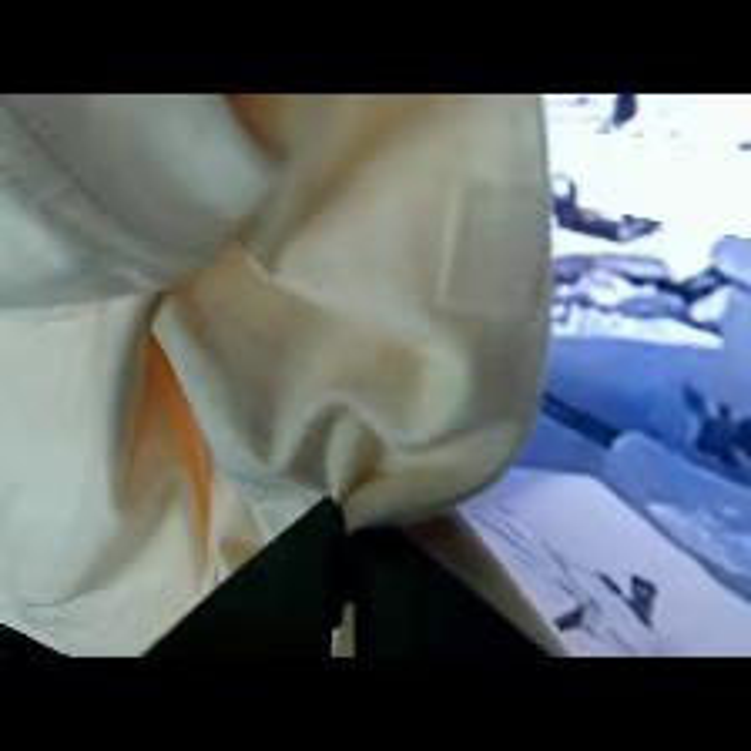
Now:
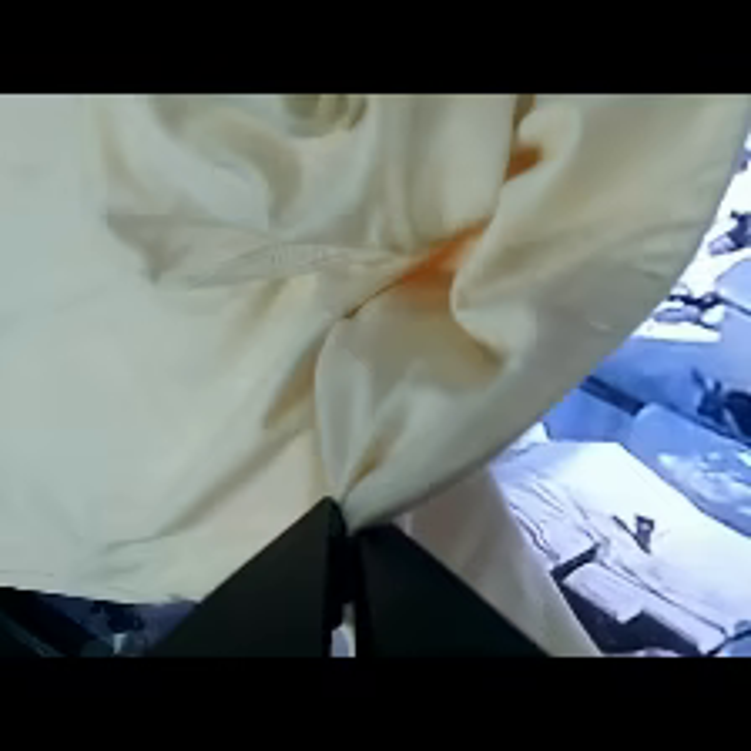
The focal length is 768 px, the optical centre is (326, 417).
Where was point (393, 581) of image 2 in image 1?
on the gripper
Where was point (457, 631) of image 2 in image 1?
on the gripper
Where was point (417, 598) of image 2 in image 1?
on the gripper
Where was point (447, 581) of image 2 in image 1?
on the gripper
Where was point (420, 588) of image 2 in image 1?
on the gripper
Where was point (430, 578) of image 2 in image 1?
on the gripper
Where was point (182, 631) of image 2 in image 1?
on the gripper
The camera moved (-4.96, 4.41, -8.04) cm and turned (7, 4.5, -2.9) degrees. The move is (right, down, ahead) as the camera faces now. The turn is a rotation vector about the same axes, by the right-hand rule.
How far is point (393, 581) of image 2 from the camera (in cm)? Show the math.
In image 1: it moves with the camera, so can't triangulate
Estimated depth ≈ 11.7 cm
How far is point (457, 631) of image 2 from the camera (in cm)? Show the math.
In image 1: it moves with the camera, so can't triangulate
Estimated depth ≈ 10.0 cm
